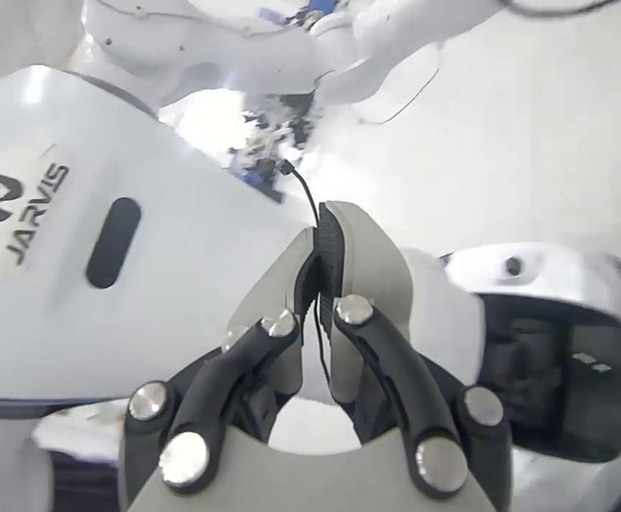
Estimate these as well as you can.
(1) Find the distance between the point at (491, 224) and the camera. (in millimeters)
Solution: 1318
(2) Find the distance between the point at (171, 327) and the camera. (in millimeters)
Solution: 293
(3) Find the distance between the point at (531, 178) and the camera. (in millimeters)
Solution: 1182
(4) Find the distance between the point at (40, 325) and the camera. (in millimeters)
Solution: 246
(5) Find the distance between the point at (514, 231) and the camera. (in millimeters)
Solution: 1205
